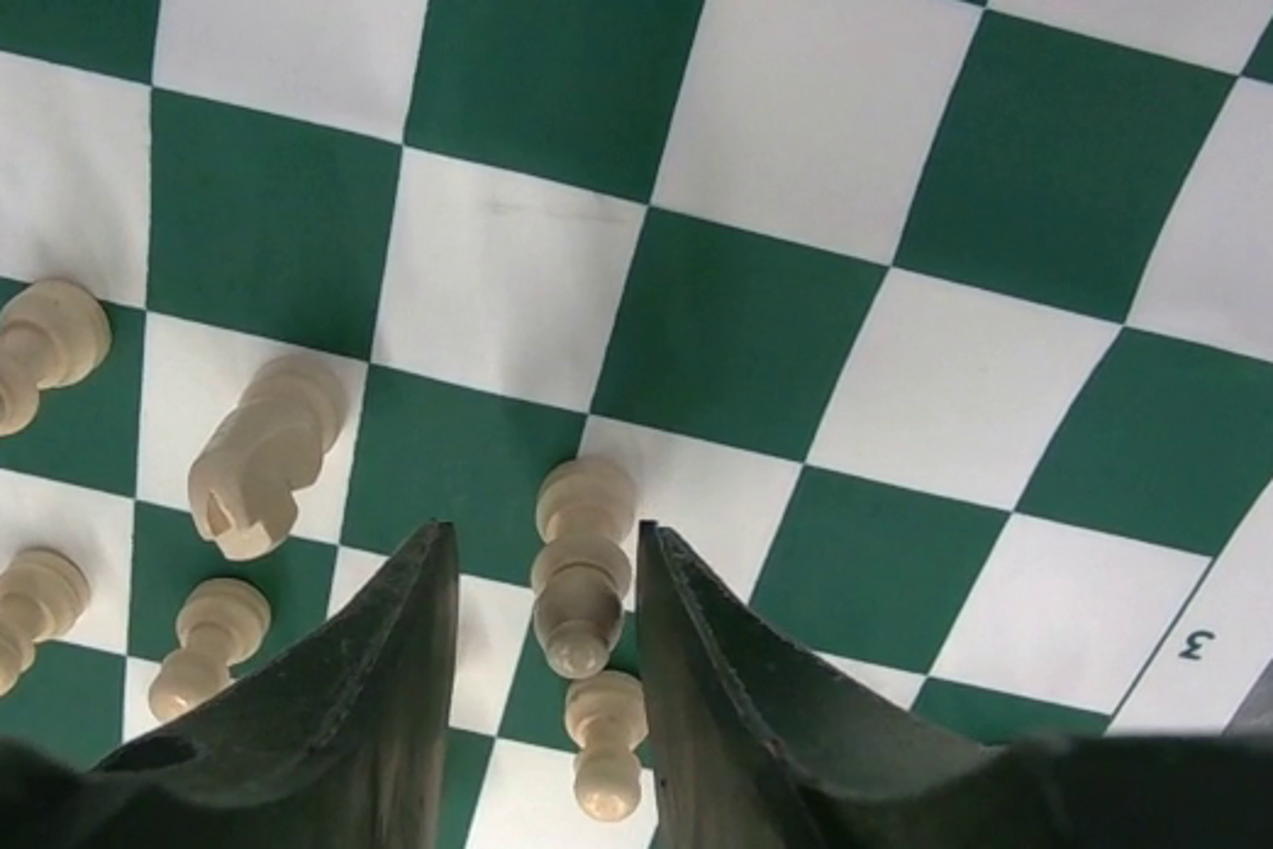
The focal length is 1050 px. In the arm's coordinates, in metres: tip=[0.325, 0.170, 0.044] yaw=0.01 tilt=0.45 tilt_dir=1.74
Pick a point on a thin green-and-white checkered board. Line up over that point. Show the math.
Thin green-and-white checkered board: pixel (969, 191)
Spot straight below the gripper: (555, 473)
Error right in the picture ≈ 0.060 m
Error up in the picture ≈ 0.045 m
Picture right, in the arm's axes = (cos(yaw), sin(yaw)) = (cos(0.01), sin(0.01)) = (1.000, 0.010)
Picture up, in the arm's axes = (-sin(yaw), cos(yaw)) = (-0.010, 1.000)
Move = error right · picture right + error up · picture up = 0.060 · (1.000, 0.010) + 0.045 · (-0.010, 1.000) = (0.060, 0.046) m
Target = tip + move = (0.325, 0.170) + (0.060, 0.046) = (0.385, 0.216) m
Length of the move = √(0.060² + 0.046²) = 0.076 m
Lined up before the move (within 0.02 m)? 0.076 ≥ 0.02, so no
